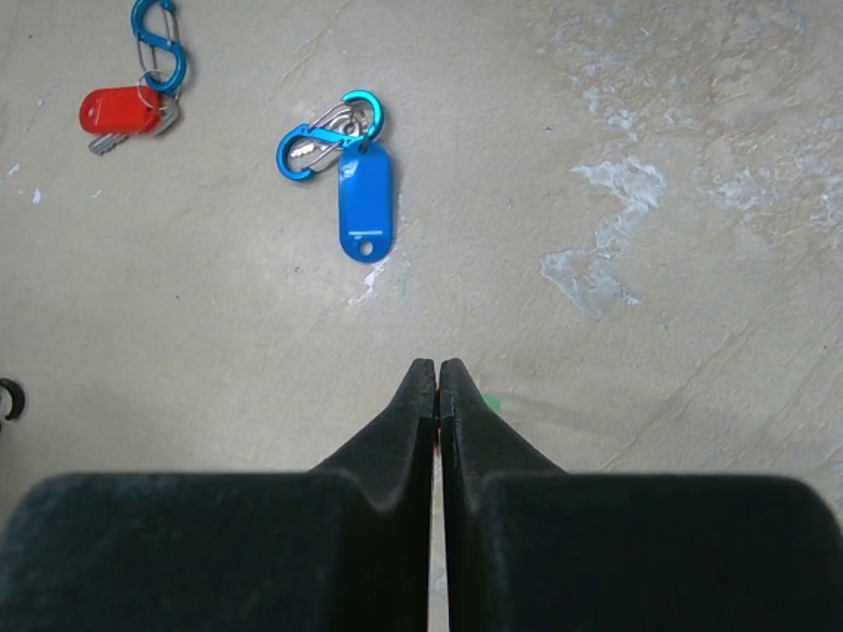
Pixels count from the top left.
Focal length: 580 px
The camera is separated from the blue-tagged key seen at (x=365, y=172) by 9 inches.
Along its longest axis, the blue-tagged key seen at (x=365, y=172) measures 2 inches.
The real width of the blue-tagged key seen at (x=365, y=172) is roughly 1 inch.
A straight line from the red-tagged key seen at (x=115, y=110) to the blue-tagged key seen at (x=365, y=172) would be 5 inches long.
